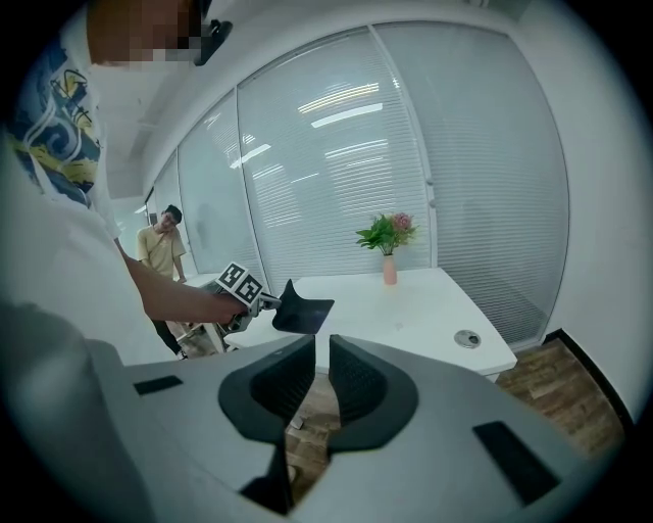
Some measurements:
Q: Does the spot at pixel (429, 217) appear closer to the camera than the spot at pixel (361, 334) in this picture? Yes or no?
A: No.
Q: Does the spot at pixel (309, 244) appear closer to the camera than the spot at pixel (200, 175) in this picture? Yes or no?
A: Yes.
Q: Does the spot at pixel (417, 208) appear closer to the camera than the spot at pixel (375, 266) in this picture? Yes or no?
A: Yes.
